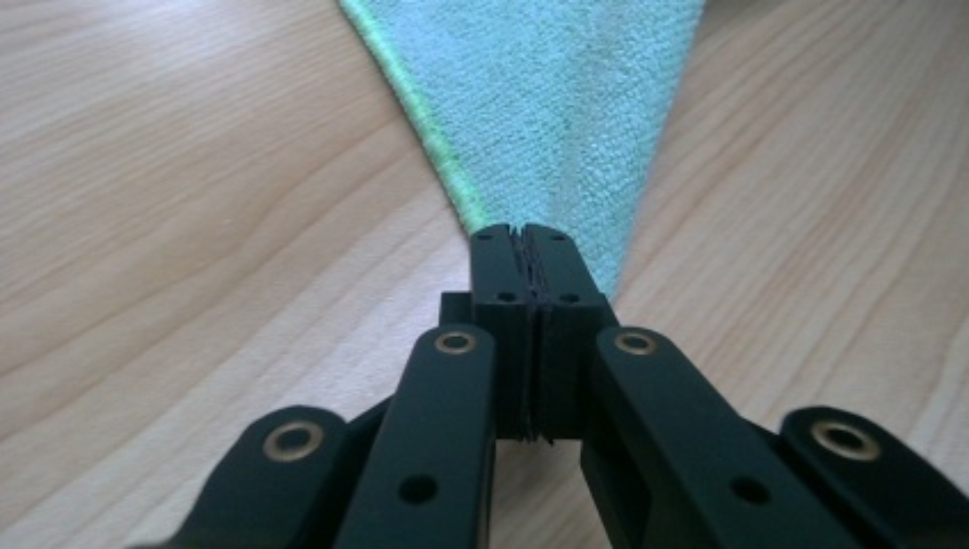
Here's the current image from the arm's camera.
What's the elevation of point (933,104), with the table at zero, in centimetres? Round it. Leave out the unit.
0
